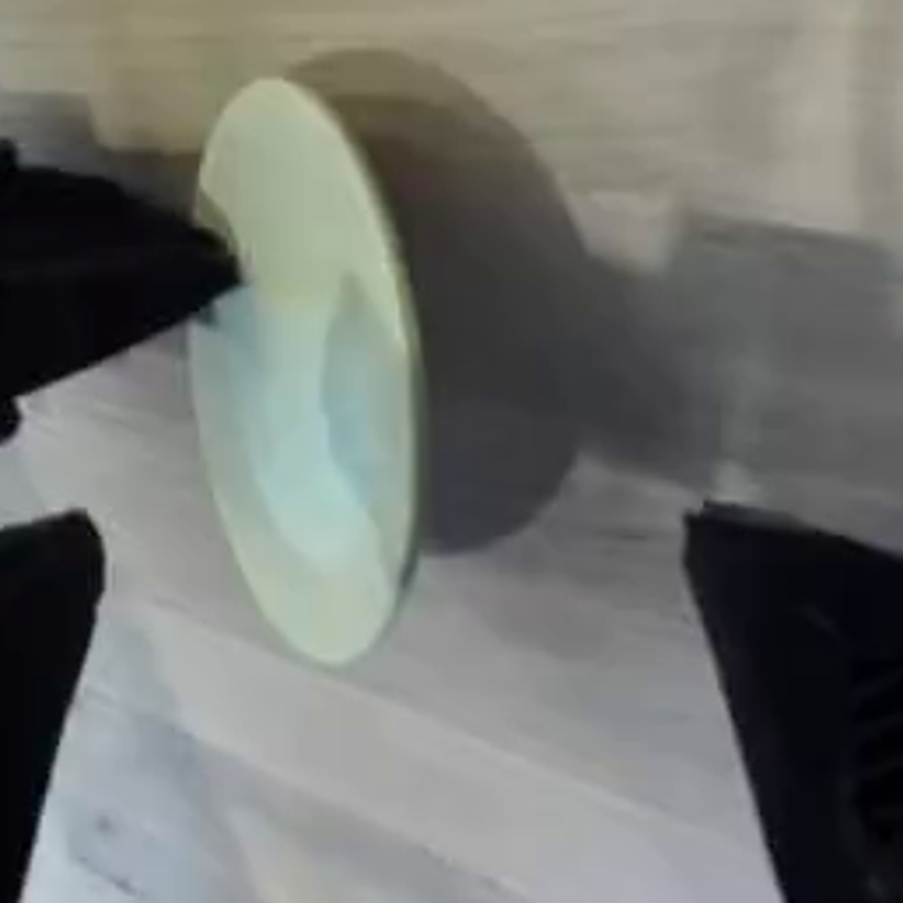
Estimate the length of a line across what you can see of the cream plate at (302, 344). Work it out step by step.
Real size ≈ 11.3 cm
Edge pixels: (306, 92), (306, 652)
Size in the image = 652 - 92 = 560 px
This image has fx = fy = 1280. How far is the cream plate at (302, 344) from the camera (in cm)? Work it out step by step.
Depth = focal length * real size / size in the image = 1280 * 11.3 / 560 = 25.8 cm
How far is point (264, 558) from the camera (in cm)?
28.6
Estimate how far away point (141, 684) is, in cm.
39.2
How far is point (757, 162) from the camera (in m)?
0.208
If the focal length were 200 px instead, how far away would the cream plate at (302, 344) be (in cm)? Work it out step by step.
Depth = focal length * real size / size in the image = 200 * 11.3 / 560 = 4.0 cm
